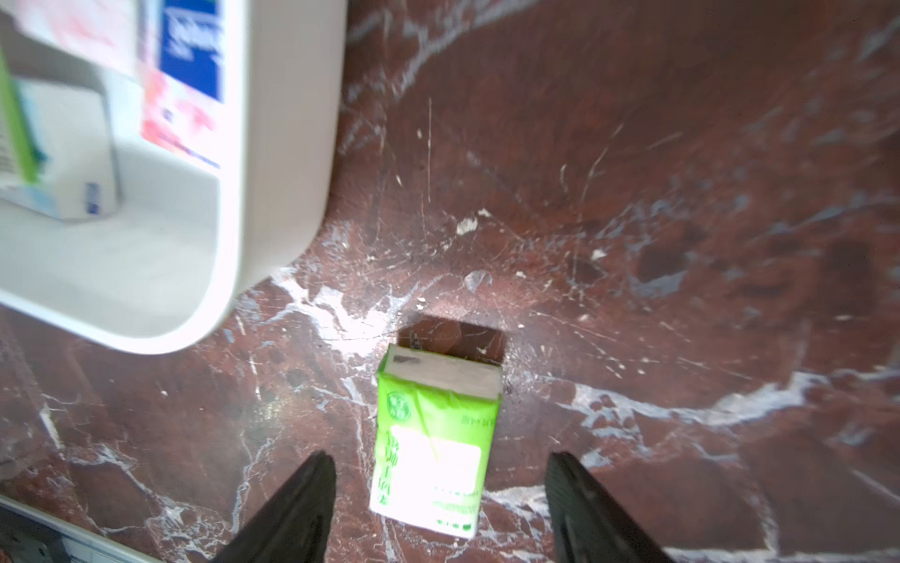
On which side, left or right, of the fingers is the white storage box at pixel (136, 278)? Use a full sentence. With respect to the fingers, the white storage box at pixel (136, 278) is located on the left.
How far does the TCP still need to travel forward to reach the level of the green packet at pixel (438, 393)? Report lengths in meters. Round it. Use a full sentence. Along the tool axis, the green packet at pixel (438, 393) sits beyond the tool tip by 0.03 m.
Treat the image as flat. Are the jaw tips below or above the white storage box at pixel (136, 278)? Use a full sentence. In the image, the jaw tips are below the white storage box at pixel (136, 278).
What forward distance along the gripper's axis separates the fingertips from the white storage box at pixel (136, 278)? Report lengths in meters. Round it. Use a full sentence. The forward offset of the white storage box at pixel (136, 278) from the gripper's fingertips along the approach axis is 0.05 m.
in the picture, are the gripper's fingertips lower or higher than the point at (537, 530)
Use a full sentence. In the picture, the gripper's fingertips appear higher than the point at (537, 530).
